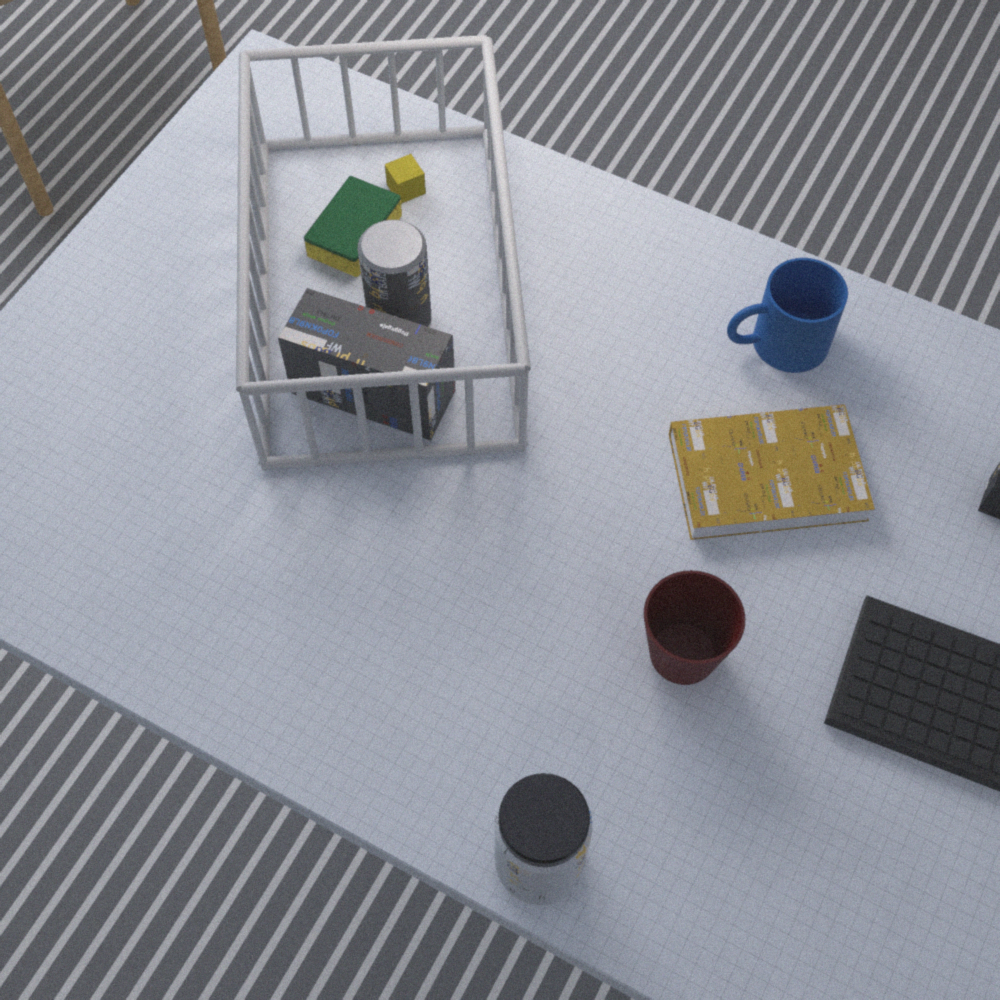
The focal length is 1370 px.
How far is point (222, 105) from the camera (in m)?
1.560
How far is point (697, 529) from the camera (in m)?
1.275
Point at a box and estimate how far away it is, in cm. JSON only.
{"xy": [367, 348], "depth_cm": 128.0}
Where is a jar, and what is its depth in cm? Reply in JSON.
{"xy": [542, 838], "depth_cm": 102.1}
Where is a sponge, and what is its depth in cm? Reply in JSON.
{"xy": [349, 223], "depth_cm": 143.4}
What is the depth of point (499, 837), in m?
1.040
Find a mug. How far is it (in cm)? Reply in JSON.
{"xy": [798, 298], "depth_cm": 139.7}
